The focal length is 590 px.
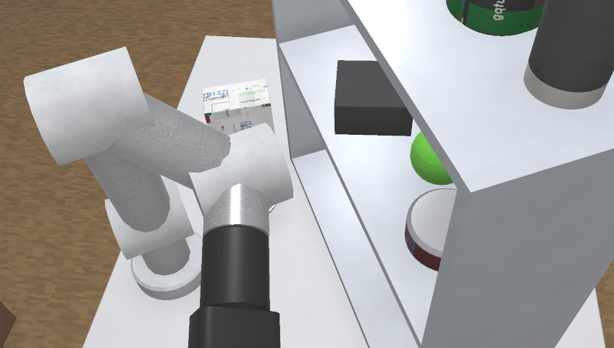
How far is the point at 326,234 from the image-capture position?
3.019 feet

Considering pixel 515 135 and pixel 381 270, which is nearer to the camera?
pixel 515 135

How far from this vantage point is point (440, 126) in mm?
378

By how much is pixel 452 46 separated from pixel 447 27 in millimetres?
23

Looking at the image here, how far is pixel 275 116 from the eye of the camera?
1.11 m

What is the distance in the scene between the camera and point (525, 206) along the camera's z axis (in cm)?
37.9

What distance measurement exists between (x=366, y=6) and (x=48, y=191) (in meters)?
2.00

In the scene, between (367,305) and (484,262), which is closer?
(484,262)

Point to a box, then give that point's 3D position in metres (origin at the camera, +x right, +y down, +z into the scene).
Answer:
(368, 101), at (0.070, -0.082, 0.679)

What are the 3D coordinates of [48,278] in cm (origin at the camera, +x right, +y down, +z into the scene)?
(-85.3, 34.5, 195.5)

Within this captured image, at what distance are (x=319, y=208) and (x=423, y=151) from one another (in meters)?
0.35

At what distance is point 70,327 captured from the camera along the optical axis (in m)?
1.84

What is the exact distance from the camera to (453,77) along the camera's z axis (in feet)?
1.33

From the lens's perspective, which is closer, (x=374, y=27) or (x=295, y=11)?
(x=374, y=27)

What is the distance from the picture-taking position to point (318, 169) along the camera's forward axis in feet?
3.29

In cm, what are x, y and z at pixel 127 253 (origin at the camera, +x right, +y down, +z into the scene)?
(-23.4, 10.3, 77.3)

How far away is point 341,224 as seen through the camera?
3.053ft

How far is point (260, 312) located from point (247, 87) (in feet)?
1.57
